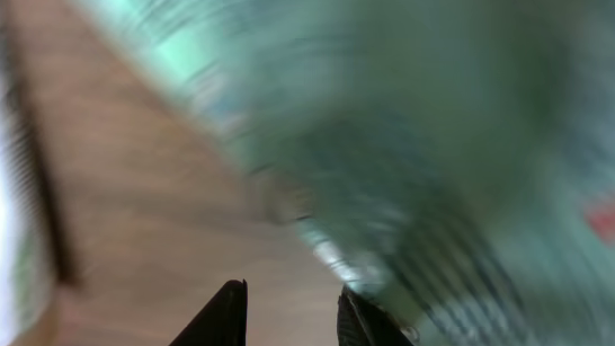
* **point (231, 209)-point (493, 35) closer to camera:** point (493, 35)
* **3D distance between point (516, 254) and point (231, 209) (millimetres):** 79
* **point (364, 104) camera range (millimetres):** 83
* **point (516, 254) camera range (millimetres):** 99
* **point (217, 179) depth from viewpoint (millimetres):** 101
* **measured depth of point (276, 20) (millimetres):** 75
